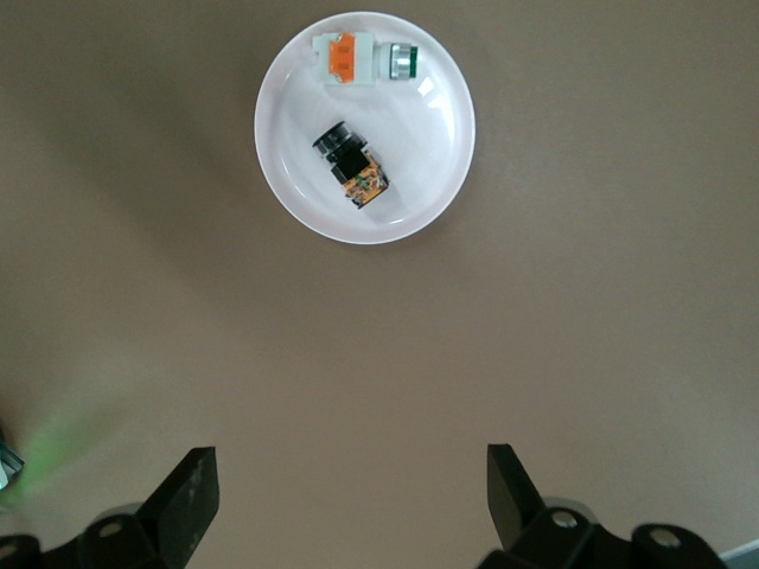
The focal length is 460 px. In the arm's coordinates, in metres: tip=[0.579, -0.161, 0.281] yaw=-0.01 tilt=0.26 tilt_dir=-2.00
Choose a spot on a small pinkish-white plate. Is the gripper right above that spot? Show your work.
Small pinkish-white plate: at (434, 178)
Going straight down, the gripper lands at: (398, 247)
Error right in the image: about 0.031 m
Error up in the image: about 0.063 m
Image right, in the arm's axes = (cos(yaw), sin(yaw)) = (cos(-0.01), sin(-0.01)) = (1.000, -0.010)
Image up, in the arm's axes = (-sin(yaw), cos(yaw)) = (0.010, 1.000)
Move = error right * image right + error up * image up = 0.031 * (1.000, -0.010) + 0.063 * (0.010, 1.000) = (0.032, 0.063) m
Target = tip + move = (0.579, -0.161) + (0.032, 0.063) = (0.611, -0.098) m
Distance to move = sqrt(0.032^2 + 0.063^2) = 0.071 m
Lined up (within 0.02 m)? 0.071 >= 0.02, so no
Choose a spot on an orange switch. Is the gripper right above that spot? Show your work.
Orange switch: at (351, 165)
Going straight down, the gripper lands at: (398, 247)
Error right in the image: about -0.037 m
Error up in the image: about 0.077 m
Image right, in the arm's axes = (cos(yaw), sin(yaw)) = (cos(-0.01), sin(-0.01)) = (1.000, -0.010)
Image up, in the arm's axes = (-sin(yaw), cos(yaw)) = (0.010, 1.000)
Move = error right * image right + error up * image up = -0.037 * (1.000, -0.010) + 0.077 * (0.010, 1.000) = (-0.036, 0.077) m
Target = tip + move = (0.579, -0.161) + (-0.036, 0.077) = (0.543, -0.084) m
Distance to move = sqrt((-0.036)^2 + 0.077^2) = 0.085 m
Lined up (within 0.02 m)? 0.085 >= 0.02, so no
